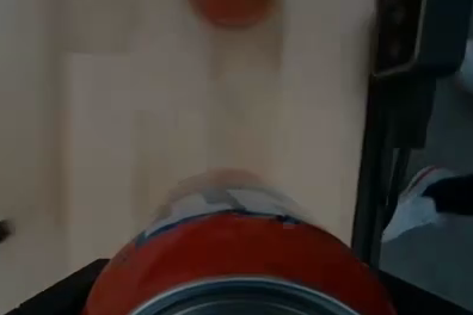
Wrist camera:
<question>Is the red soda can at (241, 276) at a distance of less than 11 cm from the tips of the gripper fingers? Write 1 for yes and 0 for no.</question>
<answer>1</answer>
